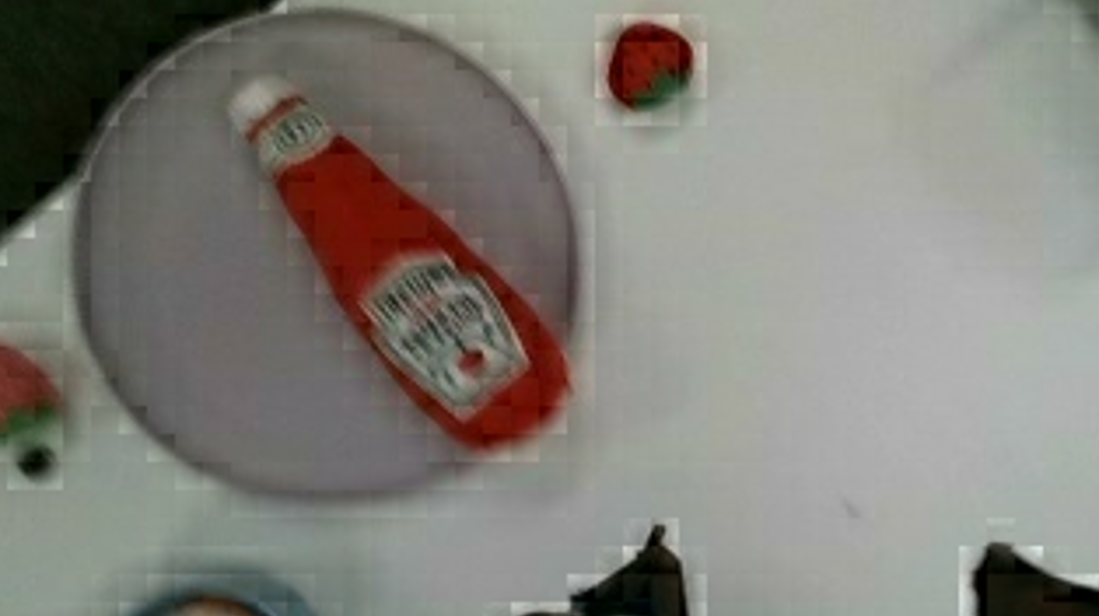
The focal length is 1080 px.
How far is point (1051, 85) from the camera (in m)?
0.553
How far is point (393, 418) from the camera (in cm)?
53.7
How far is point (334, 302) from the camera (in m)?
0.530
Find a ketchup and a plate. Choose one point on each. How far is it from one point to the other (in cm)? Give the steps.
Ketchup: at (467, 348), depth ≈ 49.1 cm
Plate: at (246, 376), depth ≈ 53.4 cm
Gap in the image plane ≈ 11.5 cm
Depth gap = 53.4 − 49.1 = 4.3 cm
Straight-line distance = √(gap in the image plane² + depth gap²) = √(11.5² + 4.3²) = 12.3 cm
